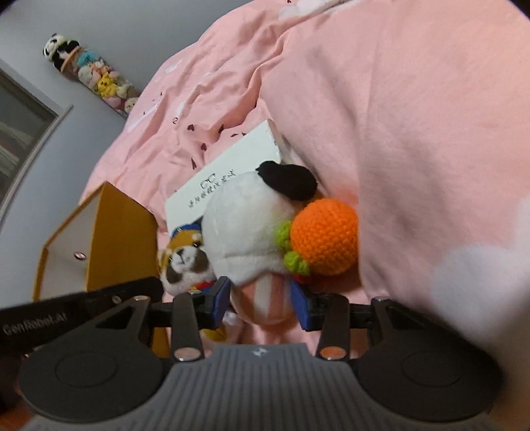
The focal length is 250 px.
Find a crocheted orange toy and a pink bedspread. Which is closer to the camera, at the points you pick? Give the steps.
Crocheted orange toy: pixel (319, 241), depth ≈ 12.5 cm
Pink bedspread: pixel (405, 100), depth ≈ 7.0 cm
Compare the depths: 7.0 < 12.5
Answer: pink bedspread
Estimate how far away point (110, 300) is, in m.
0.15
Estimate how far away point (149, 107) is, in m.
0.72
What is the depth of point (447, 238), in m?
0.06
